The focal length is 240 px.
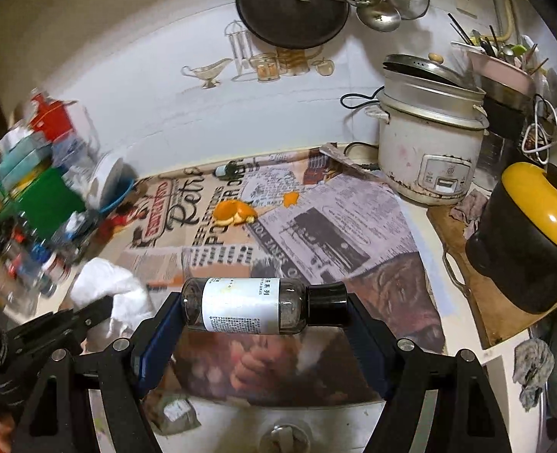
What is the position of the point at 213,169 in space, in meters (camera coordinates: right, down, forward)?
(-0.183, -0.165, 0.642)

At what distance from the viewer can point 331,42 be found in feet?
1.384

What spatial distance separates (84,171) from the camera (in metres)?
0.492

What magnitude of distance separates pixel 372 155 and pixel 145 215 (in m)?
0.639

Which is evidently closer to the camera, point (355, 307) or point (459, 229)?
point (355, 307)

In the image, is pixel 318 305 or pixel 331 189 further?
pixel 331 189

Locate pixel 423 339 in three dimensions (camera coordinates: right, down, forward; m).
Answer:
(0.204, 0.151, 0.253)

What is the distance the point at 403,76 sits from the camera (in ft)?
1.019

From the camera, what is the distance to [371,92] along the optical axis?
0.501 m

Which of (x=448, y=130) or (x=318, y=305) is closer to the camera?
(x=318, y=305)

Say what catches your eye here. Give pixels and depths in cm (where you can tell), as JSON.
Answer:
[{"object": "green box", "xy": [46, 205]}, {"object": "newspaper-print cloth", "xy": [336, 235], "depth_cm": 42.1}, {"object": "small clear bottle", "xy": [245, 305]}, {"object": "white rice cooker", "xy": [427, 151], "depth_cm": 35.2}, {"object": "dark pan", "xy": [290, 13]}, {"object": "smaller scrap", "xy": [290, 199], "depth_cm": 52.0}]

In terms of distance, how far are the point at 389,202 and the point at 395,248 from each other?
0.426ft

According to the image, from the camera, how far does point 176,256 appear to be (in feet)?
1.440

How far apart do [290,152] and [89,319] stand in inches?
22.95

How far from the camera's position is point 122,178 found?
26.22 inches

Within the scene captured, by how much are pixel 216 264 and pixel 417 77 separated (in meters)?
0.488

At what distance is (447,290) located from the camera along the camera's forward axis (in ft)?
0.975

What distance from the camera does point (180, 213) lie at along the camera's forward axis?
1.798 feet
